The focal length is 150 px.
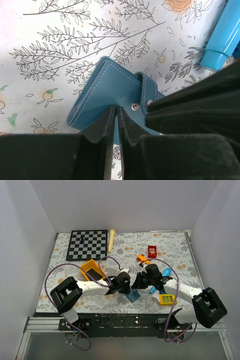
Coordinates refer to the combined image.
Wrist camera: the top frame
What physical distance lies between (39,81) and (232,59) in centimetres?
27.2

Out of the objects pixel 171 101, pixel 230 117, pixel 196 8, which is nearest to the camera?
pixel 230 117

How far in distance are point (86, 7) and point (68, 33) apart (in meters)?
0.029

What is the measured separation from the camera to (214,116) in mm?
72

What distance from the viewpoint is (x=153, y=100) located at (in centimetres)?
14.8

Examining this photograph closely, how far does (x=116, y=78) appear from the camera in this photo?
5.69 inches

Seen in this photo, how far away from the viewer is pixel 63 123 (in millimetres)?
150

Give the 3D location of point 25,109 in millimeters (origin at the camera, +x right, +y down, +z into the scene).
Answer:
(-86, 18, 133)

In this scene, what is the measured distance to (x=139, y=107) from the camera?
161 millimetres

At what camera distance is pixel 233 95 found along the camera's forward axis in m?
0.071

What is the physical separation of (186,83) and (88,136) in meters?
0.174

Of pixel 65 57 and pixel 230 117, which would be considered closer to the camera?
pixel 230 117

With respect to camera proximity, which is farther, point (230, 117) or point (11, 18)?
point (11, 18)

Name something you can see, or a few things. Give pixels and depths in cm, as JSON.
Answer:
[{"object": "card holder", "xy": [109, 84], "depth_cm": 14.3}]

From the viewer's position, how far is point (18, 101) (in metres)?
0.128

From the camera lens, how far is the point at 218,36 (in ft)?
0.602

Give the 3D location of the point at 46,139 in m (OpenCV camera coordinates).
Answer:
(-0.016, 0.011, 0.033)

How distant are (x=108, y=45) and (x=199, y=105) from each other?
0.102 m
